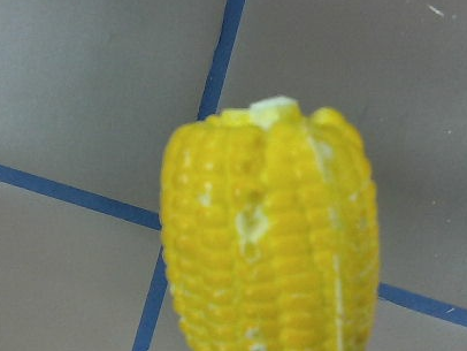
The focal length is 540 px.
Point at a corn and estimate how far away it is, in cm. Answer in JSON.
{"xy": [270, 233], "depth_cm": 11.3}
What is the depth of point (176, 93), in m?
0.332
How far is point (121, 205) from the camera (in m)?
0.348
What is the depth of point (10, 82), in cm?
34.2
